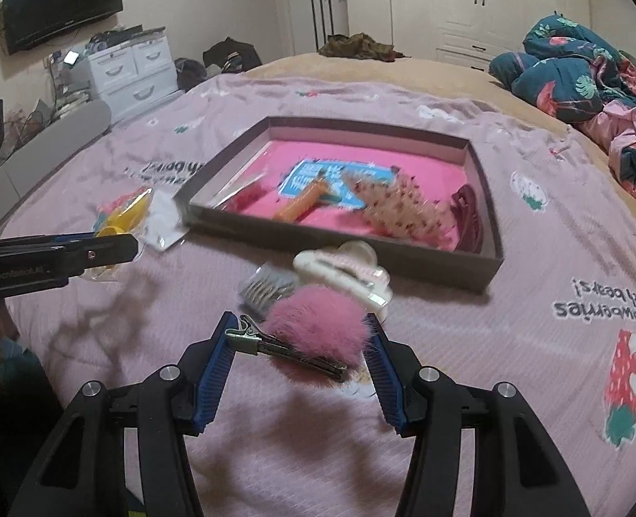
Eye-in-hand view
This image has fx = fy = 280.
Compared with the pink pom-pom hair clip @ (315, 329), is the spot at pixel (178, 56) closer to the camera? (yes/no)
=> No.
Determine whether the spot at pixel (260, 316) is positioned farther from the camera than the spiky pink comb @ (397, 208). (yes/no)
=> No.
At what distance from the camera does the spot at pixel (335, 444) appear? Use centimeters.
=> 13.1 cm.
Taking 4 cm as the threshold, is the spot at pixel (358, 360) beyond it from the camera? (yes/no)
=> Yes.
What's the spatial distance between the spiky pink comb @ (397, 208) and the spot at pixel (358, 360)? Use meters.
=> 0.162 m.
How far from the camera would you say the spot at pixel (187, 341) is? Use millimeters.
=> 178 mm.
